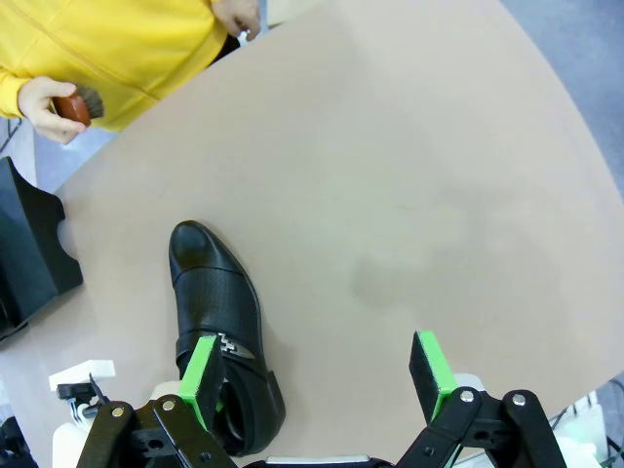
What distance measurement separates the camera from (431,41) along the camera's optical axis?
36.8 cm

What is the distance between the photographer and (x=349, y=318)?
37.9cm

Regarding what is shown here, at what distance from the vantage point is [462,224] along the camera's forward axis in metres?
0.354

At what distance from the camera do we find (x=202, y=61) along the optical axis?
0.584 metres

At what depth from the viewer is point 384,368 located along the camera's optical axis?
14.44 inches

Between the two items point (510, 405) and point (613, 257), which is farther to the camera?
point (613, 257)

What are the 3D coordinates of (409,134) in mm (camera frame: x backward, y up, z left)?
(-372, 120, -109)

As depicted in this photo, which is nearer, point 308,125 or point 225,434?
point 225,434

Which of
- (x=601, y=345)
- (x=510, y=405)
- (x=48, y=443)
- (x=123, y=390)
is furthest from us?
(x=48, y=443)

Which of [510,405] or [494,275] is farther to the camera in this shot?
[494,275]

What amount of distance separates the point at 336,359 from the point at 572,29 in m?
1.718

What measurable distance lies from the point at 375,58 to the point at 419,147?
126 millimetres

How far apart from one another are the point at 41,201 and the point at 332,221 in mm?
466

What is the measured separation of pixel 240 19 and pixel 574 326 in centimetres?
70.9

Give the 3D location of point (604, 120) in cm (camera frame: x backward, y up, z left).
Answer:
(-102.9, 49.7, -119.9)

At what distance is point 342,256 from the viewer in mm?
385

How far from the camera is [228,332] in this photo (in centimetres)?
34.6

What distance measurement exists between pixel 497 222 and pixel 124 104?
0.621m

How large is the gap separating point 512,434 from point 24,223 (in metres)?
0.599

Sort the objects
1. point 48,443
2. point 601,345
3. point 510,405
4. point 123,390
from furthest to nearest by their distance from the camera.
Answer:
1. point 48,443
2. point 123,390
3. point 601,345
4. point 510,405

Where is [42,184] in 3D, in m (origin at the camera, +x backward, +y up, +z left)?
(-1.772, 0.362, 1.719)

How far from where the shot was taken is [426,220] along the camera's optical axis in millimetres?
364

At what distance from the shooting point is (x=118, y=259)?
0.464 meters
